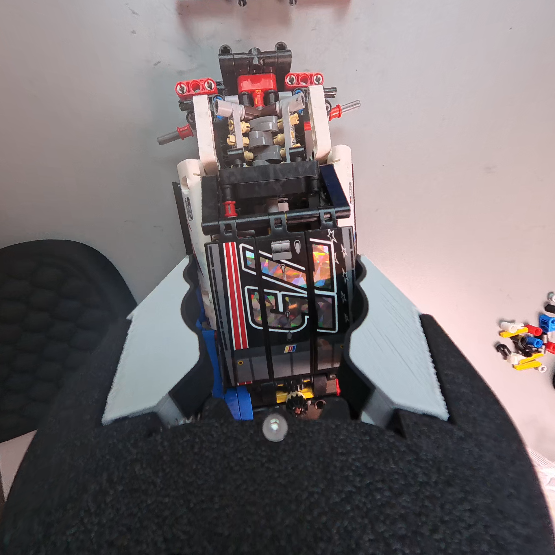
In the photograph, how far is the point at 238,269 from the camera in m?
0.112

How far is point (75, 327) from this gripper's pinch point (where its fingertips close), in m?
0.147

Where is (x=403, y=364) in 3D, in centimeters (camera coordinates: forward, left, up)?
(7.0, -3.8, -2.6)

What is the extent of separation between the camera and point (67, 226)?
0.547ft

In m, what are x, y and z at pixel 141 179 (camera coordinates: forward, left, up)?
(0.166, 0.097, 0.069)

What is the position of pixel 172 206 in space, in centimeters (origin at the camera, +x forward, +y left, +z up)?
(17.0, 7.7, 5.2)

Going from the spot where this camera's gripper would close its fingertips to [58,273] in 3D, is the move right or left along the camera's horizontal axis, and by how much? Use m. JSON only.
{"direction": "left", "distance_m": 0.144}

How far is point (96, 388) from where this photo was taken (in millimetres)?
63

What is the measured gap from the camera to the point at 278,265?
113 mm

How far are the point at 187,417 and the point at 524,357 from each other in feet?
0.940

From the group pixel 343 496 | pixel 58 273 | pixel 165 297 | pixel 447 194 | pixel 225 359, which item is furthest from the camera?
pixel 447 194

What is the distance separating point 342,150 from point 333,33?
0.326ft

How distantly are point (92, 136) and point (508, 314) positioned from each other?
1.175 ft

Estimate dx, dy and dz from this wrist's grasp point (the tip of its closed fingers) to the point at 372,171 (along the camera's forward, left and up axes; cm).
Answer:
(2.5, -7.2, 6.6)

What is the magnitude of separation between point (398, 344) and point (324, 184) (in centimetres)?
8.6

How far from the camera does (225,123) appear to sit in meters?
0.136

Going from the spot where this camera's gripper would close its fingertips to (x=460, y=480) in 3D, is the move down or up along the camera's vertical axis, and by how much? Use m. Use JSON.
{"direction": "down", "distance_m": 0.055}

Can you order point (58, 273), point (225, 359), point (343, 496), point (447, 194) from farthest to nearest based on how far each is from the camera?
point (447, 194), point (58, 273), point (225, 359), point (343, 496)

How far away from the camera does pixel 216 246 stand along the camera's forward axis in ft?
0.360

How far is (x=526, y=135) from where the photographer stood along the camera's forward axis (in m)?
0.181

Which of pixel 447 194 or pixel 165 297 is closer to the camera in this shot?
pixel 165 297

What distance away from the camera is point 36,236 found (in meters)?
0.166

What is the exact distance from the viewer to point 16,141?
0.155 m

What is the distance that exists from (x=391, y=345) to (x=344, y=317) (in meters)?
0.044

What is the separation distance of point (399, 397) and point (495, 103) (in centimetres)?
23.9

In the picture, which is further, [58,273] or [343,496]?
[58,273]

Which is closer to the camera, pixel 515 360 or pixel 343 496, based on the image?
pixel 343 496
